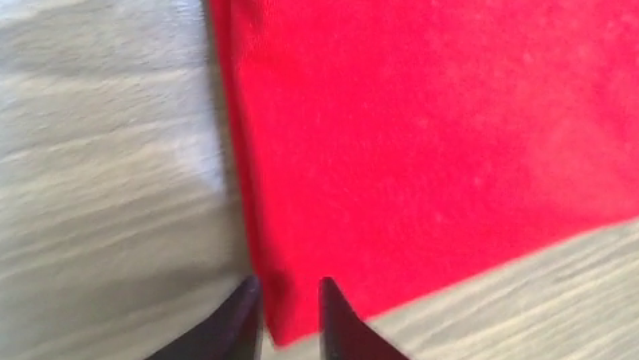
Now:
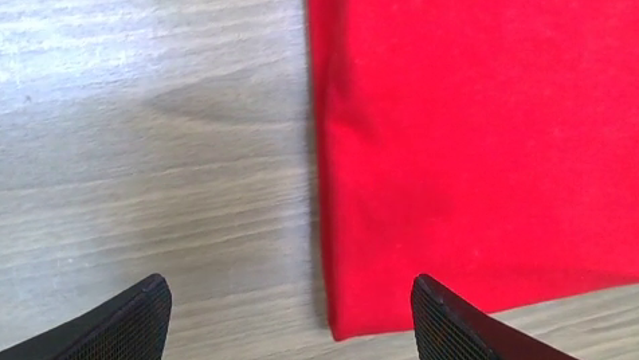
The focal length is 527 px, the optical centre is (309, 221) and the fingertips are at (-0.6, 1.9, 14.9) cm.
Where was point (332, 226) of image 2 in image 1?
[257, 201]
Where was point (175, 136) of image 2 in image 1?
[9, 104]
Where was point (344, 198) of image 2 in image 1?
[271, 167]
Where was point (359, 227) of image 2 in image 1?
[292, 200]
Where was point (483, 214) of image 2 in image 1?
[445, 167]
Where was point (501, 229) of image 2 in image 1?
[466, 183]
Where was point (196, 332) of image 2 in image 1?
out of view
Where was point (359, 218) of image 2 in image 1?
[292, 191]
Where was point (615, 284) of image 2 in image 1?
[588, 229]
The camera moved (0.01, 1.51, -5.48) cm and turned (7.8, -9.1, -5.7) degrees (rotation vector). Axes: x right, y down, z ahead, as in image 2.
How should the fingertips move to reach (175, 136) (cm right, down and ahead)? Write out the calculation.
Match in image 1: (9, 104)
Lens distortion: small
With the camera's turn undone = (9, 104) rotated by (-7.8, 9.1, 5.7) degrees = (125, 161)
Shift in x = 125 - 175 = -50 px
Pixels from centre = 125 - 309 = -184 px
Depth = (focal length * move right - pixels from centre * move ahead) / shift = (527 * 0.01 - (-184) * (-5.48)) / (-50) = (5.27 - 1008.32) / (-50) = -1003.05 / (-50) = 20.1 cm
Right of the camera = (x - centre x) * depth / focal length = (175 - 309) * 20.1 / 527 = -5.1 cm
Down from the camera = (y - centre y) * depth / focal length = (136 - 221) * 20.1 / 527 = -3.2 cm
Offset = (right, down, depth) - fingertips = (-5.1, -3.2, 20.1) - (-0.6, 1.9, 14.9) = (-4.5, -5.1, 5.2) cm
If I closed now, would that point be between the fingertips? no
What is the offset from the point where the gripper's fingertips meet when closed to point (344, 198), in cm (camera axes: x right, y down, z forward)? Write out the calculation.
Match in image 1: (271, 167)
Lens distortion: small
With the camera's turn undone = (271, 167) rotated by (-7.8, 9.1, 5.7) degrees = (357, 240)
Shift in y = 240 - 198 = 42 px
Pixels from centre = 240 - 221 = 19 px
Depth = (focal length * move down - pixels from centre * move ahead) / shift = (527 * 1.51 - 19 * (-5.48)) / 42 = (795.77 - (-104.12)) / 42 = 899.89 / 42 = 21.4 cm
Right of the camera = (x - centre x) * depth / focal length = (344 - 309) * 21.4 / 527 = 1.4 cm
Down from the camera = (y - centre y) * depth / focal length = (198 - 221) * 21.4 / 527 = -0.9 cm
Offset = (right, down, depth) - fingertips = (1.4, -0.9, 21.4) - (-0.6, 1.9, 14.9) = (2.0, -2.8, 6.5) cm
If I closed now, would that point be between the fingertips? no
